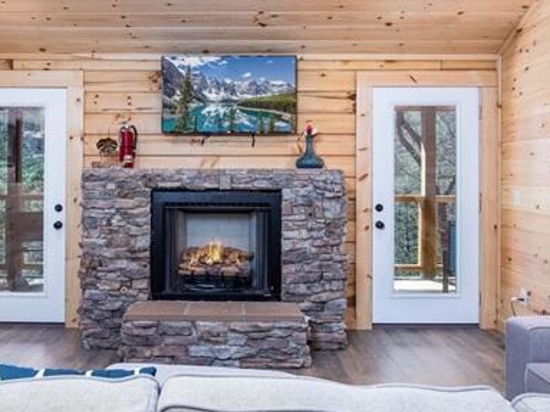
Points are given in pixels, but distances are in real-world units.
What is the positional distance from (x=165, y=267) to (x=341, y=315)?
4.46 ft

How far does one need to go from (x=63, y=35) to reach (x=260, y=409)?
3716 mm

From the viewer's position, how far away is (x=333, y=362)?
3557mm

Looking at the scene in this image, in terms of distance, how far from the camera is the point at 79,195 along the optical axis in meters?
4.03

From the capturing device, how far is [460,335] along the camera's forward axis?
4196 mm

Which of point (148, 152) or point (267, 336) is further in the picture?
point (148, 152)

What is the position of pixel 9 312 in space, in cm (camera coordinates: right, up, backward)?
(-222, -89, -407)

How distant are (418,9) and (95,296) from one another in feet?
10.5

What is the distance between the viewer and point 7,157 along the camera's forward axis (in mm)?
3998

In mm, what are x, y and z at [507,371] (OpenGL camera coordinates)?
(1114, -792, -2620)

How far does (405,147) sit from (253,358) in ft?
6.99

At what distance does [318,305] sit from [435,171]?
152 centimetres

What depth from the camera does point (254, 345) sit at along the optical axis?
11.1 ft

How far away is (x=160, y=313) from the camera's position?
339cm

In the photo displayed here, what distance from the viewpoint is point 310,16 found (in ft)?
12.3

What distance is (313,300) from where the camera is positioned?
151 inches

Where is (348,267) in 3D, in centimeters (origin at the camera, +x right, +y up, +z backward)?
(59, -50, -427)

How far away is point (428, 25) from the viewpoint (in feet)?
12.8

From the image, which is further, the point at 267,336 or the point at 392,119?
the point at 392,119

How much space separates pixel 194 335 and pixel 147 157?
5.15ft
